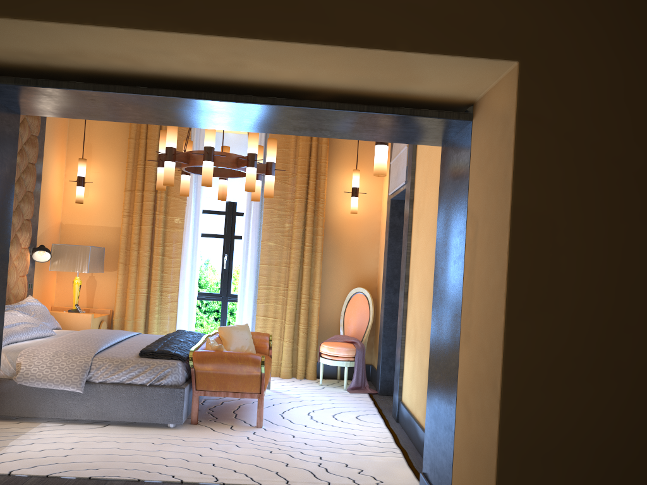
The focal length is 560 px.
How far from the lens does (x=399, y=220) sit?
20.3 ft

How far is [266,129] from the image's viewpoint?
3170 millimetres

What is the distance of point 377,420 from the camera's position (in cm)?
503

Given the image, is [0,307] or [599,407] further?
[0,307]

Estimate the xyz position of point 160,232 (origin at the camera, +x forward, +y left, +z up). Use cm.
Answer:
(664, 193, 26)

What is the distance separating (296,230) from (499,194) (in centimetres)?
453

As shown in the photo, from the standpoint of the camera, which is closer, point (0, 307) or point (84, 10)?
point (84, 10)

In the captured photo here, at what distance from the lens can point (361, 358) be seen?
6.31 m

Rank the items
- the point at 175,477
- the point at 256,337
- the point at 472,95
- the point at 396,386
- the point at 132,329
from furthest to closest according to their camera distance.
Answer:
the point at 132,329 → the point at 256,337 → the point at 396,386 → the point at 175,477 → the point at 472,95

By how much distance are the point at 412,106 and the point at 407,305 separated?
256 cm

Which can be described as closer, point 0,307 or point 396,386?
point 0,307

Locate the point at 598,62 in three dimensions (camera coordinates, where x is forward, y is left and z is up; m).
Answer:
(2.21, -1.08, 0.76)

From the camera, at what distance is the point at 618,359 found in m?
2.19

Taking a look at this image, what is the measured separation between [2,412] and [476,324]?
148 inches

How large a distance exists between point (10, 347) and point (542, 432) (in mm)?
4199

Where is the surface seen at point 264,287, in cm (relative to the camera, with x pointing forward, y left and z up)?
(676, 71, -40)

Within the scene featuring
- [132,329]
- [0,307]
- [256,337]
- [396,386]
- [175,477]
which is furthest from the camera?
[132,329]

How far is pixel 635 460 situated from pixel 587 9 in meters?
1.78

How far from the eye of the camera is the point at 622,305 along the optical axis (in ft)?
7.19

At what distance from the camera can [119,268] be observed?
6.62 m

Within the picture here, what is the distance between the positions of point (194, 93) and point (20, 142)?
3690 millimetres

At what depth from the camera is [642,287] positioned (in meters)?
2.20

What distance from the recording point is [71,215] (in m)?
6.80
